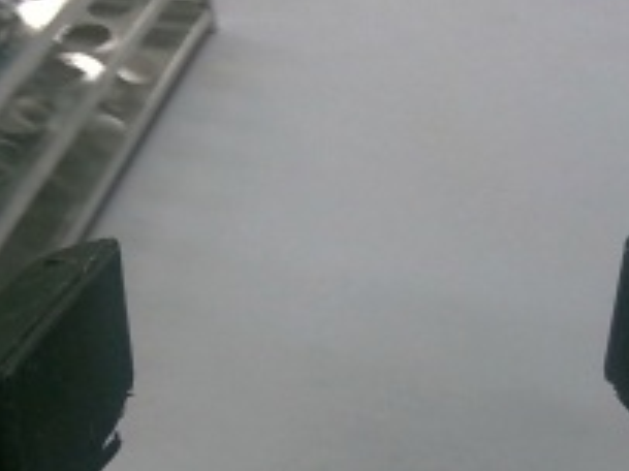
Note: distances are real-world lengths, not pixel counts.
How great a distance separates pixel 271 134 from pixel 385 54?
0.076 meters

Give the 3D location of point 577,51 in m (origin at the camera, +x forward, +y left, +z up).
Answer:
(0.313, -0.121, 0.084)

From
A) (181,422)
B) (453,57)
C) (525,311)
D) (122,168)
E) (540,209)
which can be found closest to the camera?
(181,422)

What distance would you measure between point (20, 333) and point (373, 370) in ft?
0.452

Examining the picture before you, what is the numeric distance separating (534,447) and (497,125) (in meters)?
0.143

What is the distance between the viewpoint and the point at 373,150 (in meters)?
0.269

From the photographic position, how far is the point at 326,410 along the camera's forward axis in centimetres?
19.0

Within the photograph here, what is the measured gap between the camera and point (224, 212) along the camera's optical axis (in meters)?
0.248

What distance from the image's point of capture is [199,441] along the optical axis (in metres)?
0.184

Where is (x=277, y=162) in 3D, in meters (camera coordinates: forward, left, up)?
(0.266, 0.014, 0.028)

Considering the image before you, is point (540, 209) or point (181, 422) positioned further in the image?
point (540, 209)

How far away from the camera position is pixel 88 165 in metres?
0.242

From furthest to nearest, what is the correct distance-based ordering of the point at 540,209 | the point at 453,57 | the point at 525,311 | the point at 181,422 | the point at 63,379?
the point at 453,57
the point at 540,209
the point at 525,311
the point at 181,422
the point at 63,379

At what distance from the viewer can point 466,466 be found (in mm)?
176

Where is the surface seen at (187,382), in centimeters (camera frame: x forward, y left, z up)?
(19.8, 3.8, -4.4)

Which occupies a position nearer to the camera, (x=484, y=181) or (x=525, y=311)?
(x=525, y=311)

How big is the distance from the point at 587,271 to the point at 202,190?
0.457 feet

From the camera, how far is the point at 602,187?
9.79 inches

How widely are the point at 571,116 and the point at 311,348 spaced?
0.154 meters

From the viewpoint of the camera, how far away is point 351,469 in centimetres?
17.7

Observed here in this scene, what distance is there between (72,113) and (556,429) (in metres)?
0.176

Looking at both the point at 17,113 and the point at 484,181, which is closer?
the point at 17,113

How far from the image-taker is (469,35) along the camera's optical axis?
32.6cm
